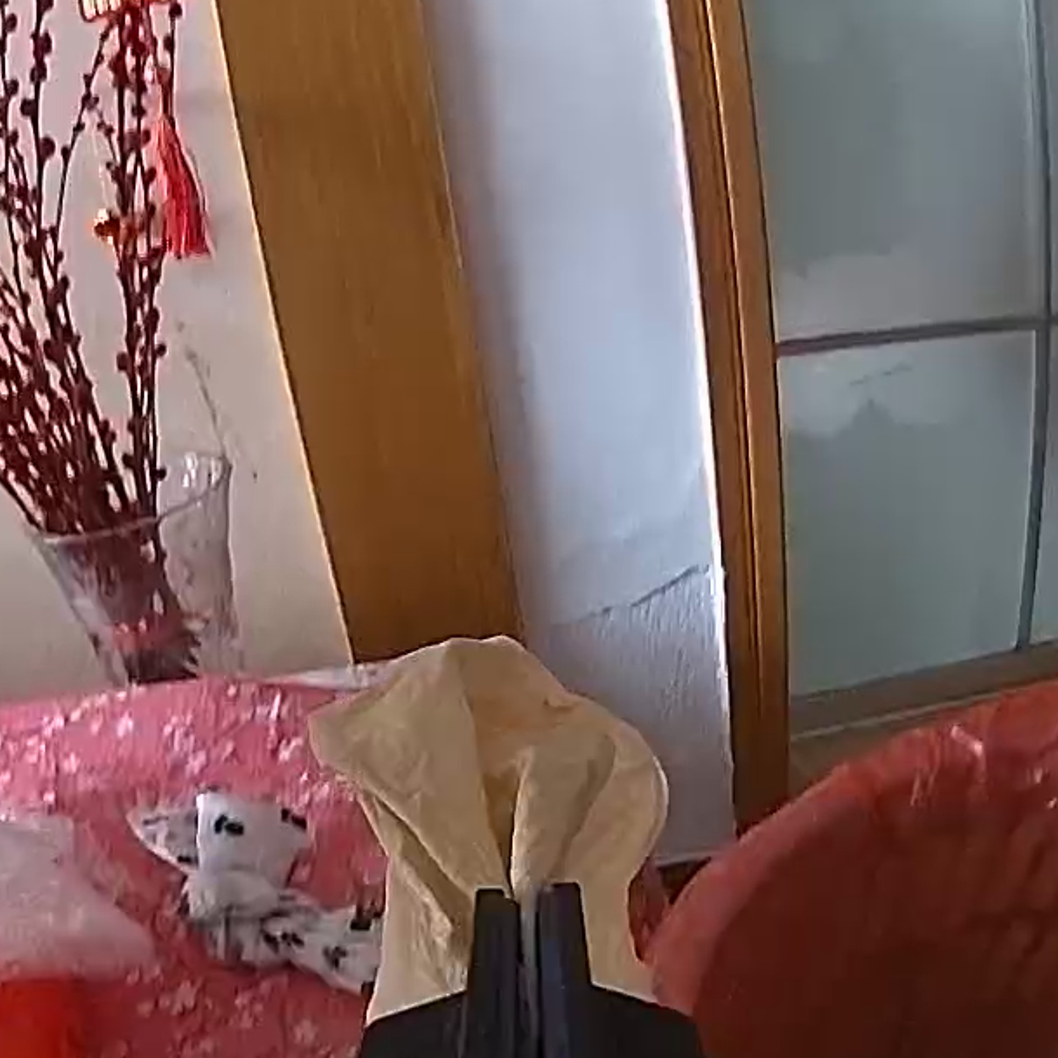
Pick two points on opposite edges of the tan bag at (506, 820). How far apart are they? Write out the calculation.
Physical span ≈ 3.9 cm
Edges: (372, 831), (665, 809)
Span in the image = √((665 - 372)² + (831 - 809)²) = 294 px
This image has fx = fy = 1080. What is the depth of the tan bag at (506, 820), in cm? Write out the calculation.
Distance = focal length × physical span / span in the image = 1080 × 3.9 / 294 = 14.3 cm
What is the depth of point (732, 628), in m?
1.04
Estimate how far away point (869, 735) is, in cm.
146.3
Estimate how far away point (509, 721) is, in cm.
15.5
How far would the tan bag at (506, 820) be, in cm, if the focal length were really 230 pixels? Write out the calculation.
Distance = focal length × physical span / span in the image = 230 × 3.9 / 294 = 3.1 cm
